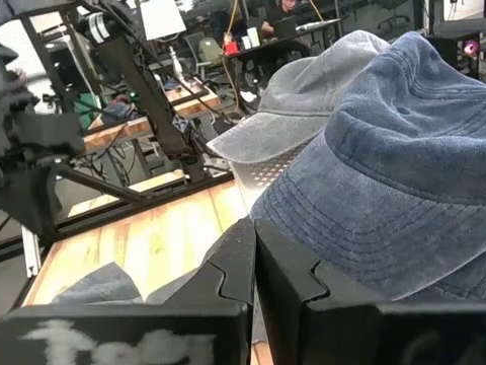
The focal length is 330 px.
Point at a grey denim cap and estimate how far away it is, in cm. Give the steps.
Pixel: (309, 82)
Opposite edges: (239, 163), (365, 31)
Size in the image = √((365 - 239)² + (163 - 31)²) = 182 px
True size ≈ 18.9 cm
Distance from the camera = focal length · true size / size in the image = 330 · 18.9 / 182 = 34.3 cm
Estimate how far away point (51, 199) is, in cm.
38.7
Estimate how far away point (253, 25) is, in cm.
388.9
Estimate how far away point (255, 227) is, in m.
0.098
